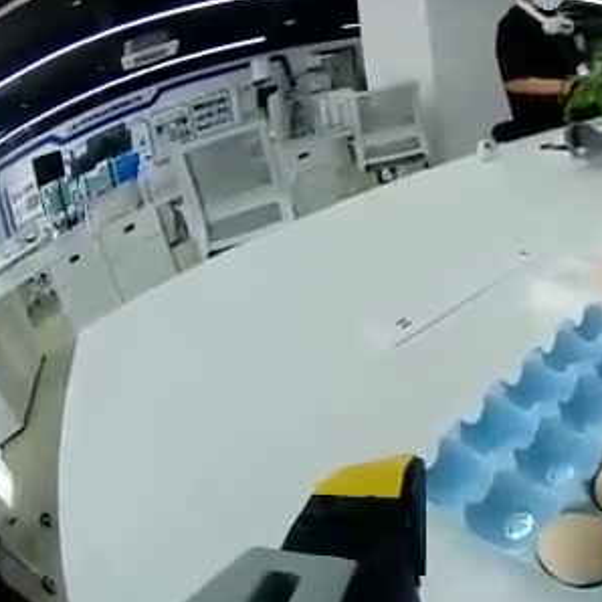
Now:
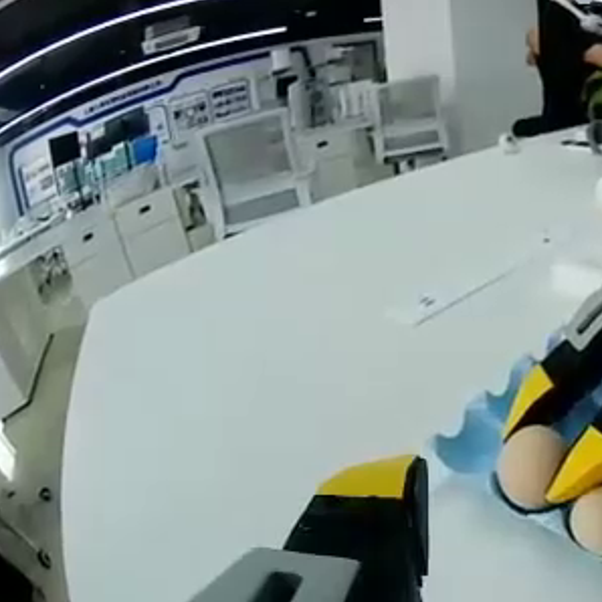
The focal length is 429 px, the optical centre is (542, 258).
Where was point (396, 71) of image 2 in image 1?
[376, 78]
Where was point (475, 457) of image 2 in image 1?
[450, 488]
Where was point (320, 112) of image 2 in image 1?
[300, 122]
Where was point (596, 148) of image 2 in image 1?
[575, 152]
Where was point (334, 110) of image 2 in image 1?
[315, 119]
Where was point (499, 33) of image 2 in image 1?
[477, 36]
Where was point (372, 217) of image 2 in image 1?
[350, 233]
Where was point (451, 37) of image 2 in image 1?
[429, 42]
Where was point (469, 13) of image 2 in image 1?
[446, 17]
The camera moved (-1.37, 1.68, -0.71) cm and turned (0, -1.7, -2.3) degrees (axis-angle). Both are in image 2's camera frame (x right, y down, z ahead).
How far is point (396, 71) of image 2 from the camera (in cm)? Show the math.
In image 1: (376, 78)
Lens distortion: too large to triangulate
Estimated depth ≈ 362.0 cm
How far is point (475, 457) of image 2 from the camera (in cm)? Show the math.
In image 1: (450, 488)
Lens distortion: too large to triangulate
Estimated depth ≈ 24.7 cm
